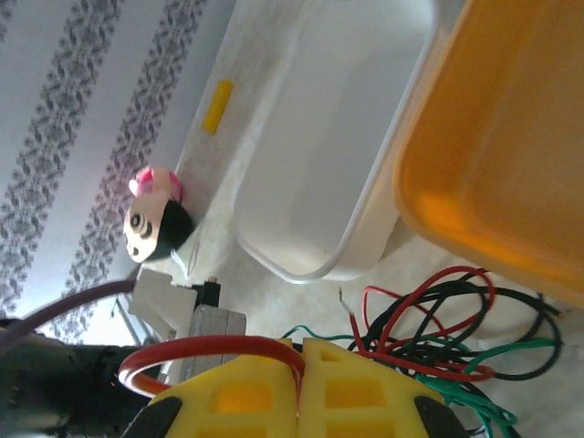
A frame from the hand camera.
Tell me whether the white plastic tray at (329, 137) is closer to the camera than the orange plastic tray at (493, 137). No
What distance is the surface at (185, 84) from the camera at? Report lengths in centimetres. About 73.5 cm
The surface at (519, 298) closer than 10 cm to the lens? No
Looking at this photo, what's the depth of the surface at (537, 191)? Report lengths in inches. About 8.9 in
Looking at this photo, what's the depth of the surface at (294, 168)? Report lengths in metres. About 0.394 m
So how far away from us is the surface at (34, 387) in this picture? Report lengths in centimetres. About 16.3 cm
